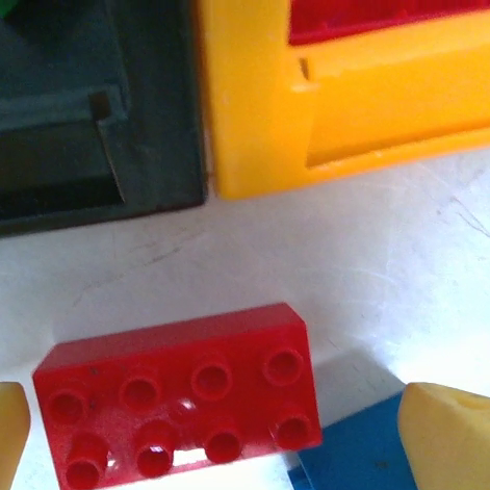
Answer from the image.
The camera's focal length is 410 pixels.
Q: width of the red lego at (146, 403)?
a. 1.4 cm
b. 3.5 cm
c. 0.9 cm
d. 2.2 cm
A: b. 3.5 cm
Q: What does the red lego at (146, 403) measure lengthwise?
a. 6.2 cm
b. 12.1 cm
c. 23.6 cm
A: a. 6.2 cm
